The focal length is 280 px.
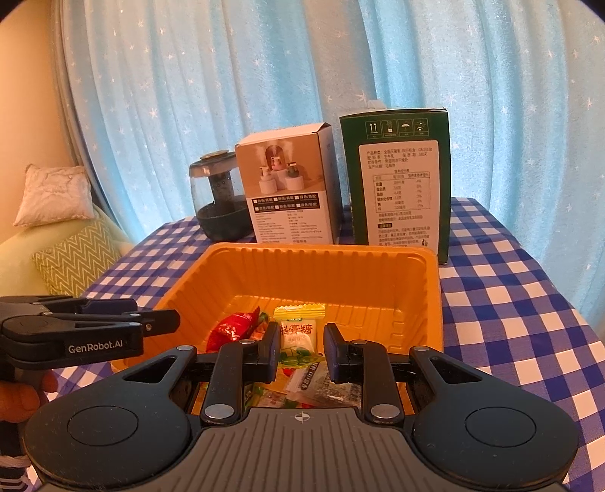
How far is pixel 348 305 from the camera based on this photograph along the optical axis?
0.313 meters

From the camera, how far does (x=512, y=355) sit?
8.15 inches

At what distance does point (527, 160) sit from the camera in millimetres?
456

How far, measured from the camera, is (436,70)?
1.388 ft

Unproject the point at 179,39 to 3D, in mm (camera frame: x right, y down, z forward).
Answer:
(-369, -668, 595)

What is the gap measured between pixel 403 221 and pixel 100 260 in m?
1.184

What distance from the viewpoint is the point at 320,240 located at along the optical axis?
17.68 inches

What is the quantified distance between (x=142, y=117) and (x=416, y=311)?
40.60 inches

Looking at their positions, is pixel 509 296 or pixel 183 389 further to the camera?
pixel 509 296

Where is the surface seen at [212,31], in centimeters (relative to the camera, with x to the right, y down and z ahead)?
(-24.4, -62.9, 55.3)

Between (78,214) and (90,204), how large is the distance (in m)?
0.087

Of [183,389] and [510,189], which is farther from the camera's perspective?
[510,189]

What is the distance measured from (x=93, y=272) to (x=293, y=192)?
3.365 feet

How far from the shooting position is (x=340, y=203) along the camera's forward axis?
46.9 cm

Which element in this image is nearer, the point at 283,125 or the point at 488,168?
the point at 488,168

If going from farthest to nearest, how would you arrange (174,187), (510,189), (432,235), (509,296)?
(174,187)
(510,189)
(432,235)
(509,296)

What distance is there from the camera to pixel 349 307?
0.311 meters

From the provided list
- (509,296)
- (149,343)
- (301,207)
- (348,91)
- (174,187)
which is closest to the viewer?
(149,343)

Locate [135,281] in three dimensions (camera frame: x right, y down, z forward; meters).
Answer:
(-0.307, 0.035, 0.458)

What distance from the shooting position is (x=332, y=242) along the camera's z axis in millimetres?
446

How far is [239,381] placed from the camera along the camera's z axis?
0.227ft

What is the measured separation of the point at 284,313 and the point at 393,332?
0.165m

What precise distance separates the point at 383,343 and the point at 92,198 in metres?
1.491
